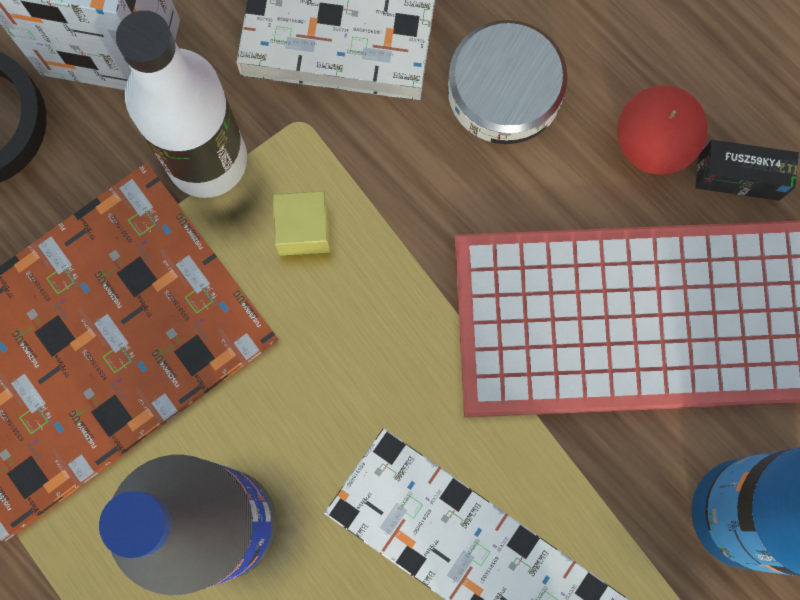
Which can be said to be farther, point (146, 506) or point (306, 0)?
point (306, 0)

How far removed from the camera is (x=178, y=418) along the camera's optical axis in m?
0.87

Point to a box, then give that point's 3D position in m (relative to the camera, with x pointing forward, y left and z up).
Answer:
(747, 170), at (0.867, -0.244, 0.091)

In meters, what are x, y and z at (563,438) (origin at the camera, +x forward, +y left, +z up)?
(0.871, -0.115, -0.098)

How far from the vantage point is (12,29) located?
82.9cm

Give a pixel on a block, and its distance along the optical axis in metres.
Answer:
[301, 223], 0.860 metres

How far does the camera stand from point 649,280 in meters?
0.87

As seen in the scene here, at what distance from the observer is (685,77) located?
919mm

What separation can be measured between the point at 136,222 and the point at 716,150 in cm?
41.4

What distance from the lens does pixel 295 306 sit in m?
0.89

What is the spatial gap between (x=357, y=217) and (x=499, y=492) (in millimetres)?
222

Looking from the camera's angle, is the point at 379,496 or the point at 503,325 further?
the point at 503,325

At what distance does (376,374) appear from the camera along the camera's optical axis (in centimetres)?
87.8

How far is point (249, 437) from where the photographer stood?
0.87 meters

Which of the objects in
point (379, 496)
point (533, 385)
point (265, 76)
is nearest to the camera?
point (379, 496)

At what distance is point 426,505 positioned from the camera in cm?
79.9

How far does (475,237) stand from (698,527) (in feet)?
0.83

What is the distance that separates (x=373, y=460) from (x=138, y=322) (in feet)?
0.66

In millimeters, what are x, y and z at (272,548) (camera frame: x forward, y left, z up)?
(857, 88, -172)
